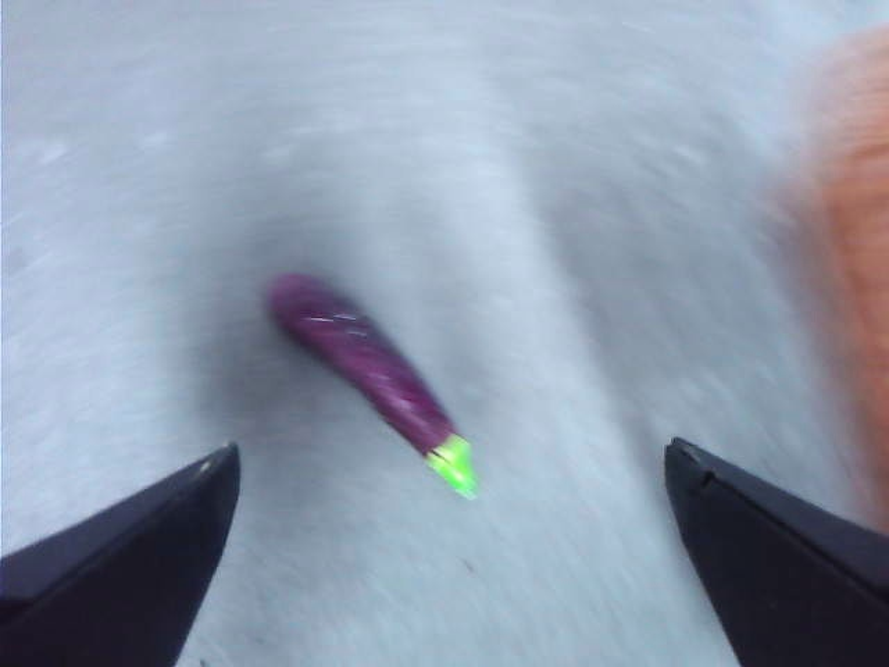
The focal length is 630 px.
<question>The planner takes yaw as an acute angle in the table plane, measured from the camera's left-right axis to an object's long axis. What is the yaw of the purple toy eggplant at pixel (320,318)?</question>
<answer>approximately 40 deg</answer>
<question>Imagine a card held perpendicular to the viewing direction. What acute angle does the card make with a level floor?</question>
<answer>approximately 26 deg</answer>
